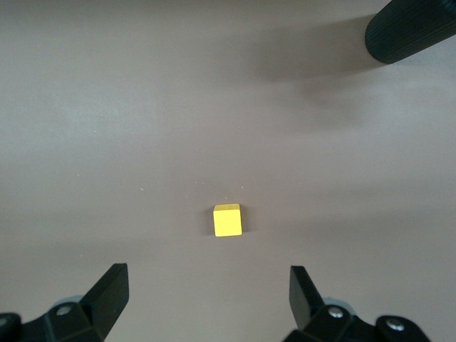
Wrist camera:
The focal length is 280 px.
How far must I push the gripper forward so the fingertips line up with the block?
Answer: Roughly 334 millimeters
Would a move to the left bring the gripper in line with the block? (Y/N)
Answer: N
